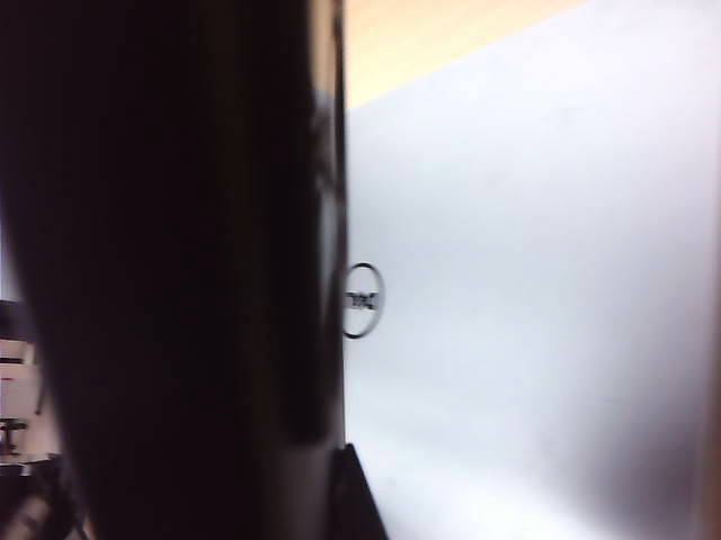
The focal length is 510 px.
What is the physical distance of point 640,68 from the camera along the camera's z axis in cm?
17.1

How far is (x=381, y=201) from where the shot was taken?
268 millimetres

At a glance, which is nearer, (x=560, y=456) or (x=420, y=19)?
(x=560, y=456)

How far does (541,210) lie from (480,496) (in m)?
0.109

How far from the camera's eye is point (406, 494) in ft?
0.725

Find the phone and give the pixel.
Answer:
[169, 270]

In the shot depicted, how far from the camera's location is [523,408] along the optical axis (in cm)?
18.3

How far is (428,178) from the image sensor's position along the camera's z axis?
0.795ft

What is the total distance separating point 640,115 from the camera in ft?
0.552

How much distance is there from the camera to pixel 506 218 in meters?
0.203

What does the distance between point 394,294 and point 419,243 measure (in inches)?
1.09

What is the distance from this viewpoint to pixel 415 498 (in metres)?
0.216

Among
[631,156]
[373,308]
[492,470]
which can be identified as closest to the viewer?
[631,156]

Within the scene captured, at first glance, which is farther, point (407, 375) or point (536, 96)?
point (407, 375)

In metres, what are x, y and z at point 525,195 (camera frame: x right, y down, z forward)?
(0.061, -0.028, 0.198)

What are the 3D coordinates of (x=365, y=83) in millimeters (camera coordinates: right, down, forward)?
(-1, -122, 339)

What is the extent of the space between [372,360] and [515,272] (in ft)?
0.293

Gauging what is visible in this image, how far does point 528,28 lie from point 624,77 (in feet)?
0.177
